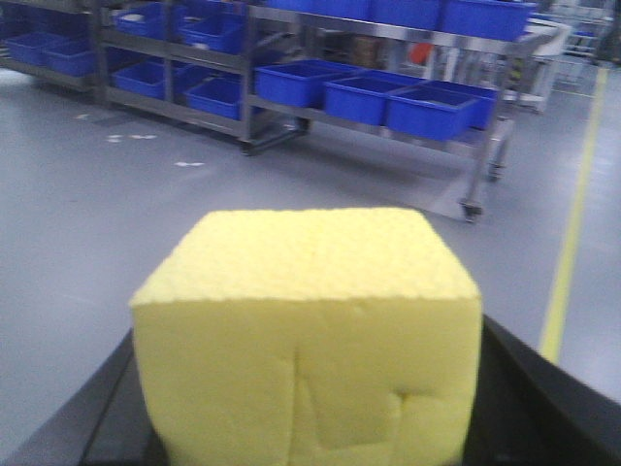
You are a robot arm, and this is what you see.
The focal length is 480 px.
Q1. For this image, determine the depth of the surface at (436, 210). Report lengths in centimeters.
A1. Depth: 246.6 cm.

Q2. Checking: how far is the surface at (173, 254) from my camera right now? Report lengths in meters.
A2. About 0.090 m.

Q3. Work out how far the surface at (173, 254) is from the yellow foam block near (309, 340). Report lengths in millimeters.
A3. 31 mm

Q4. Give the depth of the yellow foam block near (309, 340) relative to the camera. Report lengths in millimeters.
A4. The depth is 76 mm.

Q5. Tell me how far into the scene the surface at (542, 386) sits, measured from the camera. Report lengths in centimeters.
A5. 8.3 cm from the camera.

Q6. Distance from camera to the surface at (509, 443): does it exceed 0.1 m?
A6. No

